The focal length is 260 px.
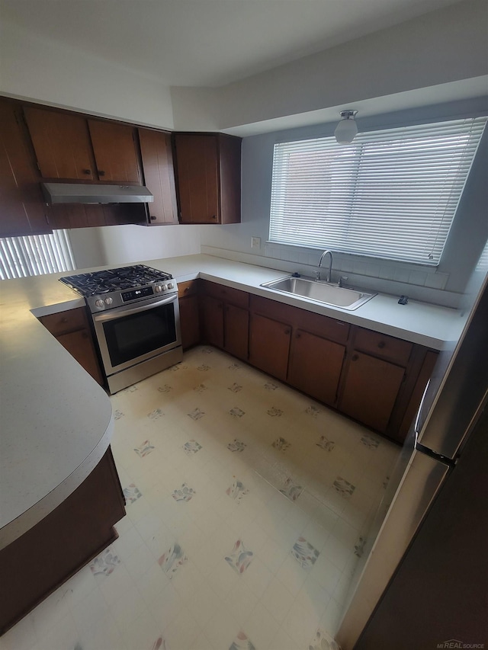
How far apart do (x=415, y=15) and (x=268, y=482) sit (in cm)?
253

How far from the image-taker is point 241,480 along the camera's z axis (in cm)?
157

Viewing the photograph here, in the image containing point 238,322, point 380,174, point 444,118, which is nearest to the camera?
point 444,118

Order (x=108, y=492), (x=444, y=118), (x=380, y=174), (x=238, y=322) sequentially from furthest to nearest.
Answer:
(x=238, y=322) → (x=380, y=174) → (x=444, y=118) → (x=108, y=492)

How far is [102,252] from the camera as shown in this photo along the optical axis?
263 cm

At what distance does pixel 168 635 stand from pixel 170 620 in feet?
0.13

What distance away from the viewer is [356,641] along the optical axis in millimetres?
909

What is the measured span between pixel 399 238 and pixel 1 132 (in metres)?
2.67

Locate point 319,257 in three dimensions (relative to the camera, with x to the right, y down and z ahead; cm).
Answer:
(66, -59, 231)

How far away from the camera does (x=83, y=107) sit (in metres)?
1.78

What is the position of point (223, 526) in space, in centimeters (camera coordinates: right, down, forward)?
(-10, 103, 135)

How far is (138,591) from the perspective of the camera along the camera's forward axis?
1120 mm

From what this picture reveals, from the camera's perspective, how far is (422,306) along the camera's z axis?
1777 millimetres

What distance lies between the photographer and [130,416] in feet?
6.62

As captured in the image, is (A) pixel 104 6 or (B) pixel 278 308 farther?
(B) pixel 278 308

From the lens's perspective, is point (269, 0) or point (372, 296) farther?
point (372, 296)

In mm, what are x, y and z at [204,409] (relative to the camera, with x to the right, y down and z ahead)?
(-313, 675, 2092)

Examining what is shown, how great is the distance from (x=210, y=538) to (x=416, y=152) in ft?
8.25

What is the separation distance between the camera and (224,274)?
245 cm

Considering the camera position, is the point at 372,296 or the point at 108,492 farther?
the point at 372,296

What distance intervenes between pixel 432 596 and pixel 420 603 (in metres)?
0.06

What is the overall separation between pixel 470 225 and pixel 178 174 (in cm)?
232

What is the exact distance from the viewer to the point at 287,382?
233 centimetres
